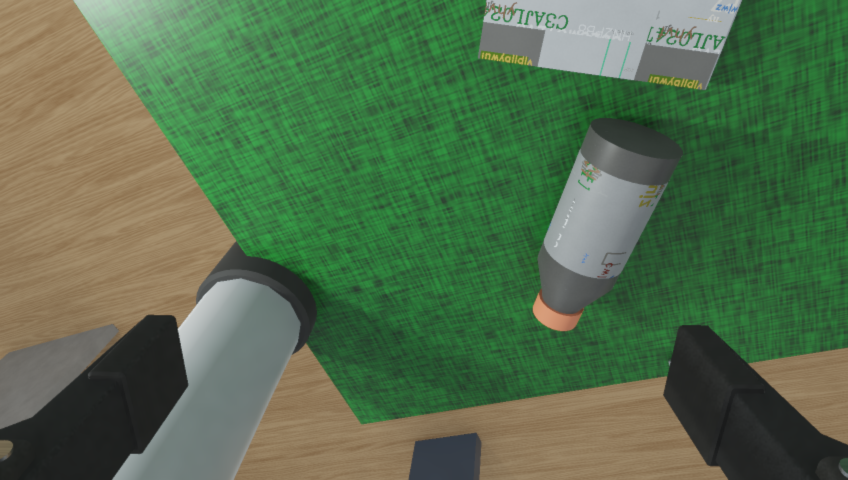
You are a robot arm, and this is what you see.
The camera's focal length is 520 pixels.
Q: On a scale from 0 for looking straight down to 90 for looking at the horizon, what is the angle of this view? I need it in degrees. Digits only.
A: 34
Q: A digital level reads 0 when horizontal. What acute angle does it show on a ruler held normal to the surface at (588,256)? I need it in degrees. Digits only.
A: 79
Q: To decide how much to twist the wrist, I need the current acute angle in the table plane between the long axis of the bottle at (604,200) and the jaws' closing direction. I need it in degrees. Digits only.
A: 79
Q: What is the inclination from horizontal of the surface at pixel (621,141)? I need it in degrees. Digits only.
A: 90
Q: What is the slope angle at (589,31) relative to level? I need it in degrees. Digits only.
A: 0
